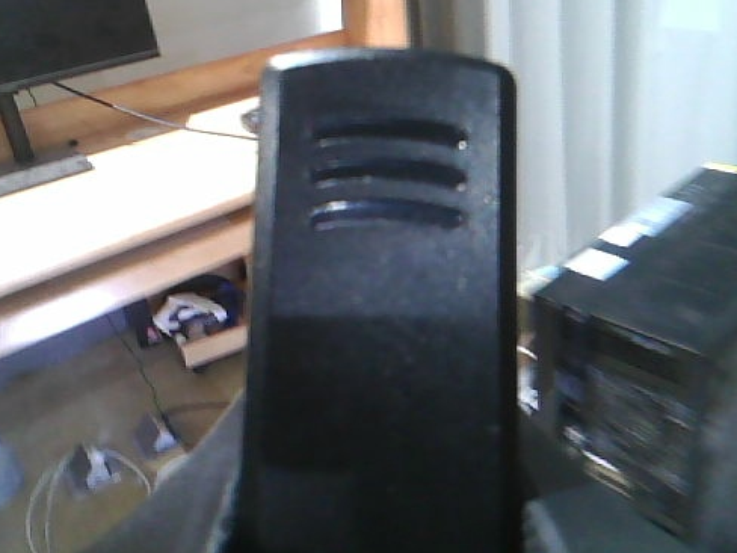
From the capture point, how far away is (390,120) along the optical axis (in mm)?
94

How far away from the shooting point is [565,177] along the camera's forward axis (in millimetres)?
1891

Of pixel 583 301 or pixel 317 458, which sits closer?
pixel 317 458

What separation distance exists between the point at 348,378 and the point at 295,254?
0.056ft

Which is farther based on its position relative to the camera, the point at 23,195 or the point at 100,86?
the point at 100,86

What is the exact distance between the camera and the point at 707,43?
1.40 meters

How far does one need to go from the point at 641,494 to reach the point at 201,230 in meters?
0.74

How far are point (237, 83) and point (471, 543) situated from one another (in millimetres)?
1613

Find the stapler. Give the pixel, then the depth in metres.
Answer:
[379,339], 0.093 metres

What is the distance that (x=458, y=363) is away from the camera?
9.5cm

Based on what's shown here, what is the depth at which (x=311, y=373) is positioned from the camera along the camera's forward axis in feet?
0.31

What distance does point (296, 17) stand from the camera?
7.094ft

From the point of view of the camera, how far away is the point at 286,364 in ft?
0.31

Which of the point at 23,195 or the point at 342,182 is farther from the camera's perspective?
the point at 23,195

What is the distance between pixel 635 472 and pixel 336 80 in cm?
106.4

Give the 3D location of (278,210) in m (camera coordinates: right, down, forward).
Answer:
(-0.012, -0.008, 0.095)

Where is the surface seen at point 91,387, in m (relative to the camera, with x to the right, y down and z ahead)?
(-0.726, 0.290, 1.961)

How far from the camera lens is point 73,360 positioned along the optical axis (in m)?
2.08
